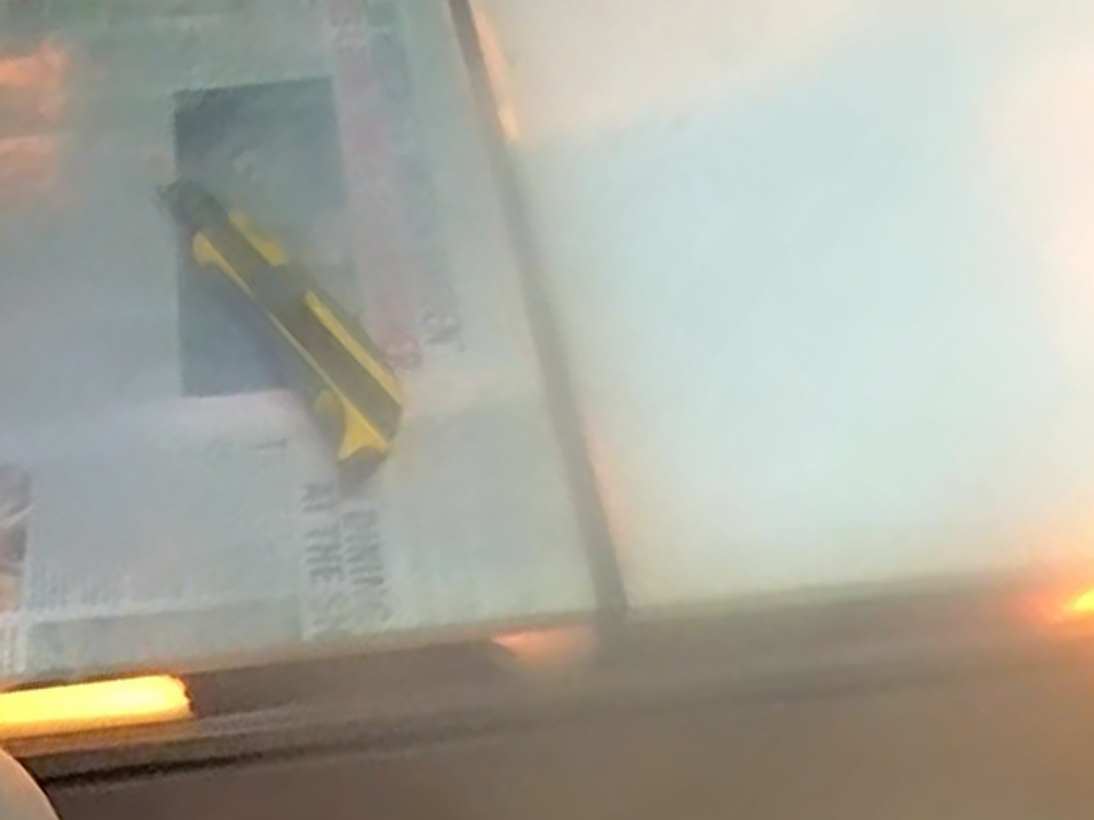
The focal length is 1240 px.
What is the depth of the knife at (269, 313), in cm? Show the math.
Edge pixels: (181, 179), (383, 463)
Actual size across the view: about 14.1 cm
Apparent size = sqrt((383 - 181)^2 + (463 - 179)^2) = 349 px
Distance from the camera = focal length * actual size / apparent size = 1240 * 14.1 / 349 = 50.1 cm
